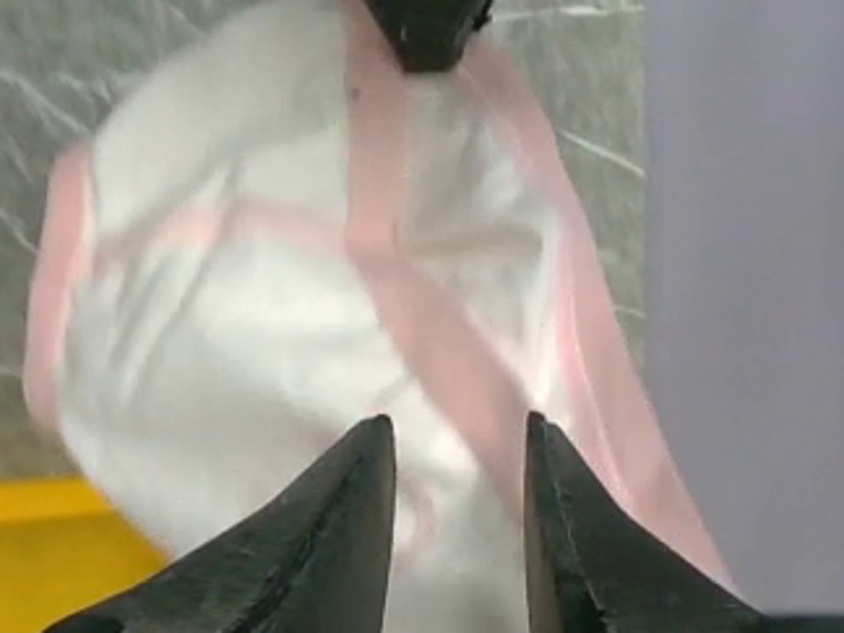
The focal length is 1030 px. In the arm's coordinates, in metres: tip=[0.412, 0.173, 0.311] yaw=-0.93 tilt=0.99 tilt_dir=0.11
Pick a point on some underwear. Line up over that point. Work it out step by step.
Underwear: at (290, 272)
Where the gripper would land: (273, 395)
Error right in the picture ≈ 0.008 m
Error up in the picture ≈ 0.024 m
Picture right, in the arm's axes = (cos(yaw), sin(yaw)) = (cos(-0.93), sin(-0.93)) = (0.598, -0.802)
Picture up, in the arm's axes = (-sin(yaw), cos(yaw)) = (0.802, 0.598)
Move = error right × picture right + error up × picture up = 0.008 × (0.598, -0.802) + 0.024 × (0.802, 0.598) = (0.024, 0.008) m
New position = tip + move = (0.412, 0.173) + (0.024, 0.008) = (0.436, 0.181) m
Length of the move = √(0.024² + 0.008²) = 0.025 m
Lined up to begin with (within 0.02 m)? 0.025 ≥ 0.02, so no
